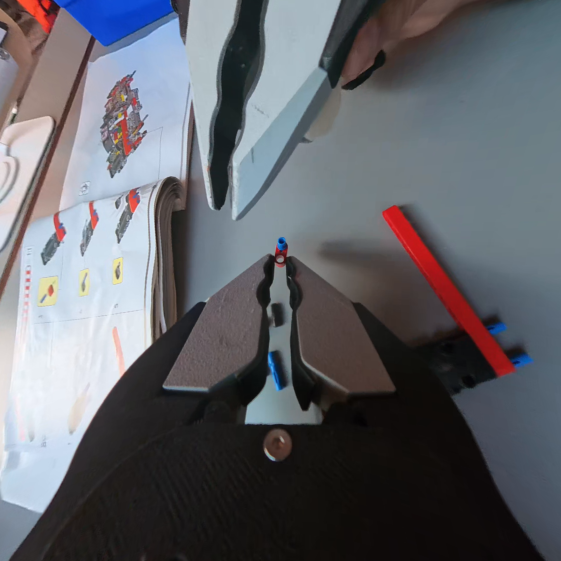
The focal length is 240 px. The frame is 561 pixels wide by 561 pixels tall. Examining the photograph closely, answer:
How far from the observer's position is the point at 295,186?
0.181 metres

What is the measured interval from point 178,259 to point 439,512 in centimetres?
21.1

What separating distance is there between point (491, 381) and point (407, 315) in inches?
1.84

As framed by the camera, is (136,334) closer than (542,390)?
No

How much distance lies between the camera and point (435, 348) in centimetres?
12.0

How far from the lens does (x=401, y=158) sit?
156 millimetres

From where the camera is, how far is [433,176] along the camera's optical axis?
14.6 centimetres

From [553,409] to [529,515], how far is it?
0.151 feet

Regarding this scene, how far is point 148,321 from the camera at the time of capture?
0.555 ft

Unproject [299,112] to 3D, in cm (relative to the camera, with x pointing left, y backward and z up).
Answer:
(-0.7, -8.5, 6.1)

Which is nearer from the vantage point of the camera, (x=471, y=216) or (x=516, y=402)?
(x=516, y=402)

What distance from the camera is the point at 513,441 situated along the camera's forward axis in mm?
108

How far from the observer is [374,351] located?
75 mm

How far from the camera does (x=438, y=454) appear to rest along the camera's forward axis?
5.2cm

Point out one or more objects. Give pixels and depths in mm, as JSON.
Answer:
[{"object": "black pin", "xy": [276, 314], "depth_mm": 160}, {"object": "small red connector", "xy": [280, 260], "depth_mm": 140}, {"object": "loose blue pin", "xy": [277, 370], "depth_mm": 150}, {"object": "long red beam", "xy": [446, 291], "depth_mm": 125}, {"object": "grey table", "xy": [394, 152], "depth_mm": 159}]

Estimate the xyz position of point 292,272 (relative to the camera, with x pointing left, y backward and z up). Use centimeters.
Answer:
(-0.6, -11.7, 0.4)

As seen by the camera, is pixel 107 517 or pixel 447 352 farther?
pixel 447 352

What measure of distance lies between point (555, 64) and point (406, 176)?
0.098 meters
